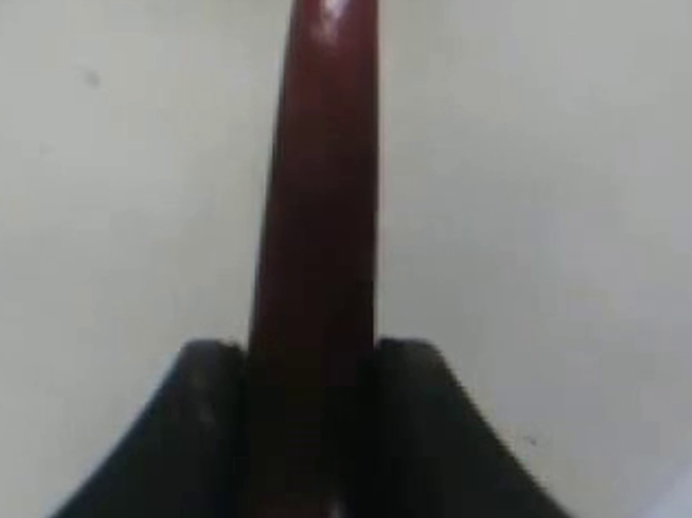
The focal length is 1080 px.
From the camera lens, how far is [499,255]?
325 mm

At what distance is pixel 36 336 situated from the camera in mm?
242

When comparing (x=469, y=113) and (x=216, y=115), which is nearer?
(x=216, y=115)

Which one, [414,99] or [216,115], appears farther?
[414,99]

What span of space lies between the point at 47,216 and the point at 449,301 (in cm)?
13.8

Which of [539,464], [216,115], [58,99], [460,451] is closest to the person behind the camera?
[460,451]

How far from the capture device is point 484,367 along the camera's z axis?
35.7 cm

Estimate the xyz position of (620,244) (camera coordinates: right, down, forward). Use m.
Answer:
(0.090, -0.005, 0.359)

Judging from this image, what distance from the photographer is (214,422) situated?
0.097 m

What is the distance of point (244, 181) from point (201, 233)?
1.6 cm

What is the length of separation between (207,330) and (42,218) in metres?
0.063

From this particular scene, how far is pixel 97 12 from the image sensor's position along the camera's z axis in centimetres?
20.2

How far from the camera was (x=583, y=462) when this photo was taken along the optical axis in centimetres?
43.5

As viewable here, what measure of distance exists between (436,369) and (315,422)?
13mm

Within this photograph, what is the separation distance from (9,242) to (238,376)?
0.129 metres

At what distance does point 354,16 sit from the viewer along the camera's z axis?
0.355ft

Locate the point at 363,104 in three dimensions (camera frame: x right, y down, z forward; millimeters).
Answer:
(2, -16, 110)

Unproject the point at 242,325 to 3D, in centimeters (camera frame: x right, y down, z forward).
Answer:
(-2.6, 1.7, 28.0)

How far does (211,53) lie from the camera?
22.3 centimetres

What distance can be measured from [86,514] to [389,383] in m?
0.034

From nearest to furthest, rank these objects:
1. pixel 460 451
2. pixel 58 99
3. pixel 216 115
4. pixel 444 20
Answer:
1. pixel 460 451
2. pixel 58 99
3. pixel 216 115
4. pixel 444 20

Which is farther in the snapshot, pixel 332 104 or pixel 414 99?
pixel 414 99

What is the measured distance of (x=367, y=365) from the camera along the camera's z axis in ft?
0.368
